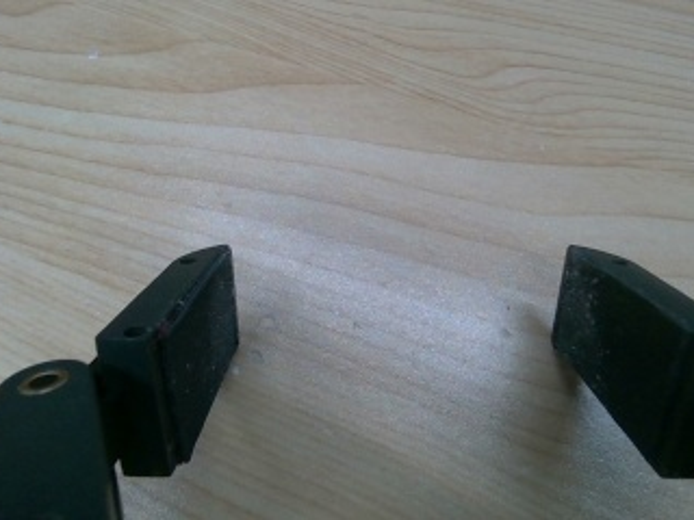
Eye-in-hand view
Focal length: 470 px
The scene depth at pixel (554, 111) is 140 millimeters.
From pixel (9, 397) to pixel (554, 111) it is 146 millimeters.
Given pixel (120, 70) and pixel (417, 315), the farther one from the lens is pixel (120, 70).
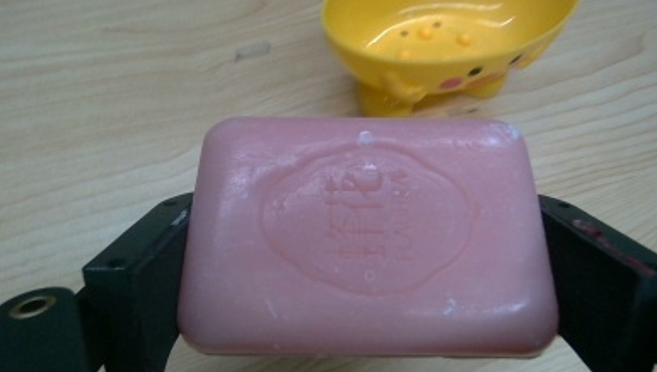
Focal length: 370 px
The scene depth at pixel (227, 338) is 70 millimeters.
From pixel (630, 323) to pixel (478, 81) it is 125 millimeters.
Given pixel (478, 81) and pixel (502, 87), the farther one from the lens is pixel (502, 87).
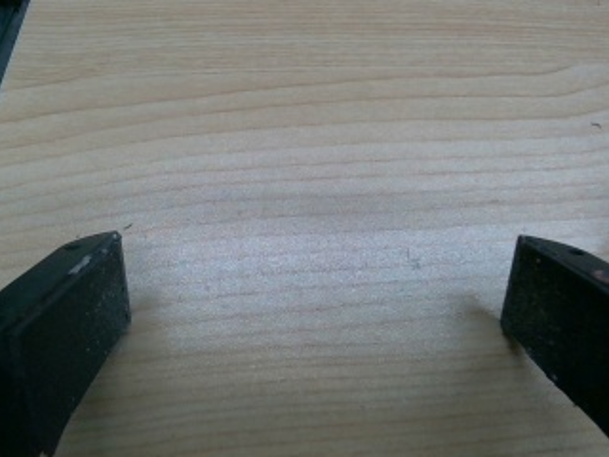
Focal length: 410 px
The scene depth at pixel (488, 160) is 123 millimeters.
From pixel (120, 320) to pixel (471, 408) it is 79 millimeters.
Given pixel (233, 383) and pixel (522, 151), the farther one from the lens is pixel (522, 151).
